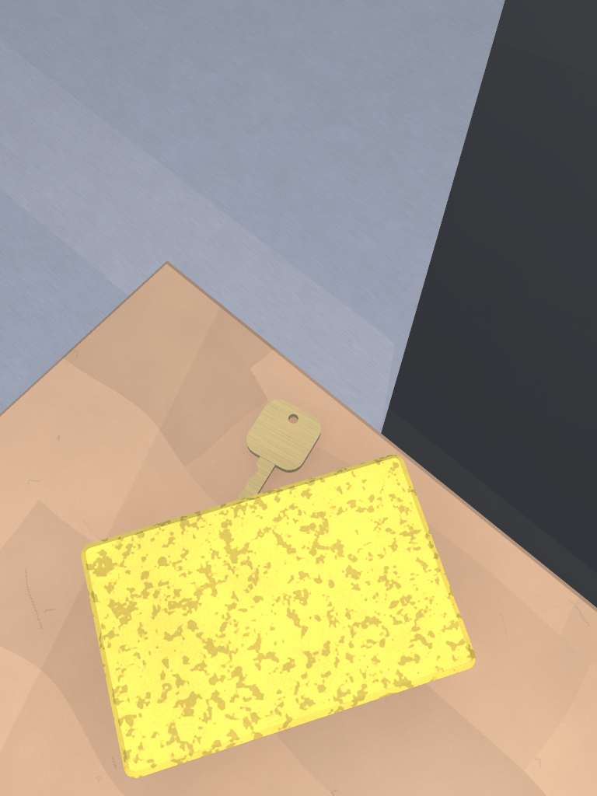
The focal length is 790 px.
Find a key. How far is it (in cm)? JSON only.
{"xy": [280, 442], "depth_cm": 31.0}
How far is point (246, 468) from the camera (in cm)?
31.0
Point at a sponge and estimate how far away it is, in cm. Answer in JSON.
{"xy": [270, 613], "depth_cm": 25.5}
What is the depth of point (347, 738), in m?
0.274
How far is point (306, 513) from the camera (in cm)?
26.7
